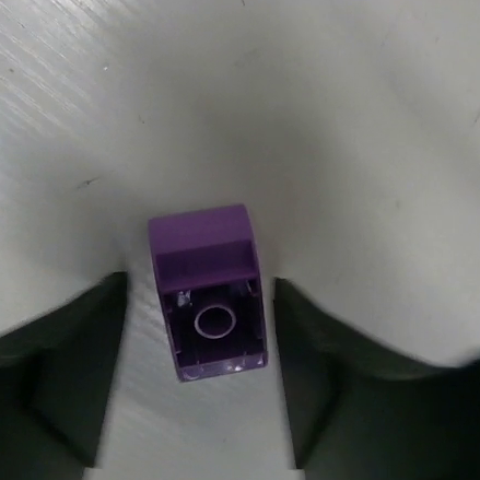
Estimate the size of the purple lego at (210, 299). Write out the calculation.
Actual size ≈ 5.5 cm
Opposite edges: (196, 211), (223, 373)
Size in the image = √((223 - 196)² + (373 - 211)²) = 164 px
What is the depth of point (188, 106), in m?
0.13
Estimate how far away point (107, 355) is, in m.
0.12
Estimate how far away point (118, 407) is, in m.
0.17
